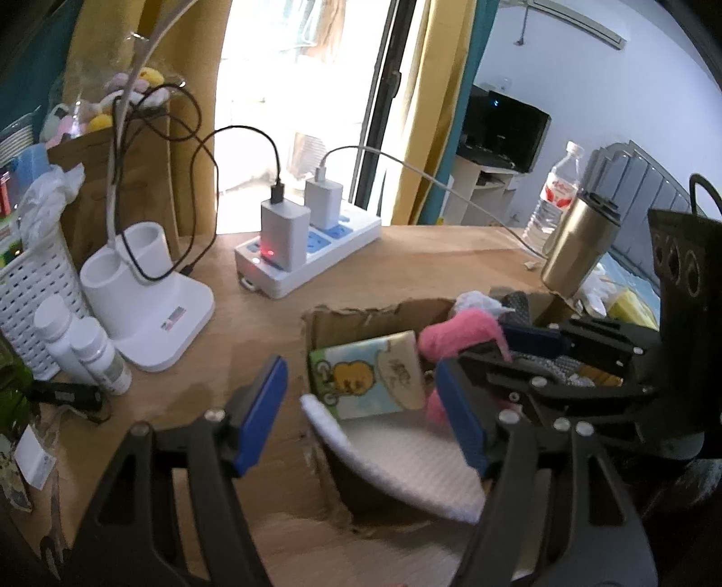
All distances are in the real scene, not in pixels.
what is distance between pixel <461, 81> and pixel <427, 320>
~100.5 cm

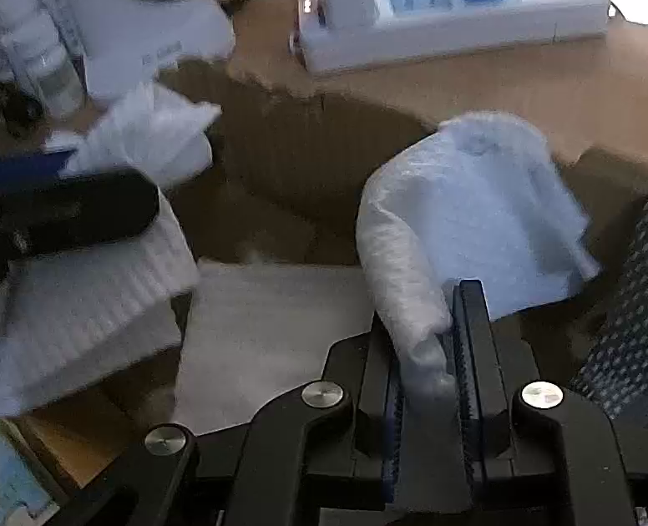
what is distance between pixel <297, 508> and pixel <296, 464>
~0.8 cm

